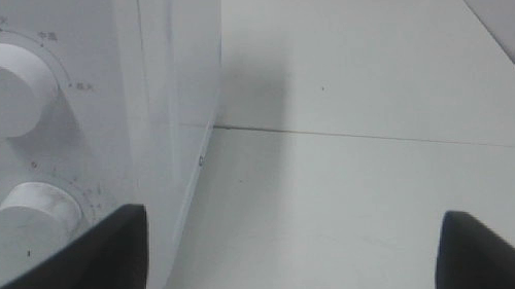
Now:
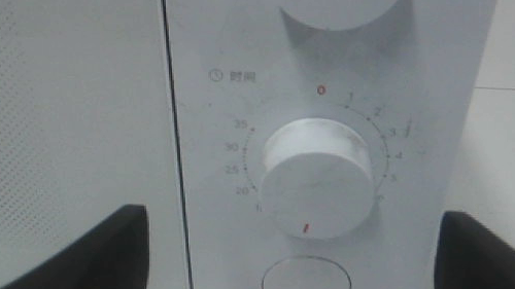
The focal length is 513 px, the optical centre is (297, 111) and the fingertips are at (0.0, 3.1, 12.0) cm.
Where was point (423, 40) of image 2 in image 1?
[89, 136]
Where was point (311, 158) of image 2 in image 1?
[16, 210]
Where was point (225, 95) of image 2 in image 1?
out of view
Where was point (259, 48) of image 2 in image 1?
out of view
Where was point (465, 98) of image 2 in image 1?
[129, 168]
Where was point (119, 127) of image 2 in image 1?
out of view
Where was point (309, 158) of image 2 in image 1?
[15, 210]
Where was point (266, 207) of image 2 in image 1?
out of view
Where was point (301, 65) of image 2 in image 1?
[15, 149]
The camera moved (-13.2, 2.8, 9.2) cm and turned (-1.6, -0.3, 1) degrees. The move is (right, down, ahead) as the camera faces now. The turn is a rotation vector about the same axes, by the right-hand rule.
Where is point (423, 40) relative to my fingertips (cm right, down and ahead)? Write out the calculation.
In image 1: (89, 136)
Lens distortion: small
With the camera's turn undone = (89, 136) rotated by (1.6, 0.3, -1) degrees = (93, 125)
Disparity in x = 93 - 423 = -330 px
Pixels from centre = 93 - 297 = -204 px
Depth = (focal length * move right - pixels from centre * move ahead) / disparity = (513 * (-13.2) - (-204) * 9.2) / (-330) = (-6771.6 - (-1876.8)) / (-330) = -4894.8 / (-330) = 14.8 cm
Right of the camera = (x - centre x) * depth / focal length = (423 - 297) * 14.8 / 513 = 3.6 cm
Down from the camera = (y - centre y) * depth / focal length = (40 - 111) * 14.8 / 513 = -2.0 cm
From the fingertips = (right, down, depth) - fingertips = (3.6, -2.0, 14.8) - (0.0, 3.1, 12.0) = (3.6, -5.1, 2.8) cm
Between the fingers? no
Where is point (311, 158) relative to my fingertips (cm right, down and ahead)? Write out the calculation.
In image 1: (16, 210)
Lens distortion: small
With the camera's turn undone = (16, 210) rotated by (1.6, 0.3, -1) degrees = (23, 200)
Disparity in x = 23 - 311 = -288 px
Pixels from centre = 23 - 297 = -274 px
Depth = (focal length * move right - pixels from centre * move ahead) / disparity = (513 * (-13.2) - (-274) * 9.2) / (-288) = (-6771.6 - (-2520.8)) / (-288) = -4250.8 / (-288) = 14.8 cm
Right of the camera = (x - centre x) * depth / focal length = (311 - 297) * 14.8 / 513 = 0.4 cm
Down from the camera = (y - centre y) * depth / focal length = (158 - 111) * 14.8 / 513 = 1.4 cm
From the fingertips = (right, down, depth) - fingertips = (0.4, 1.4, 14.8) - (0.0, 3.1, 12.0) = (0.4, -1.7, 2.8) cm
Between the fingers? no
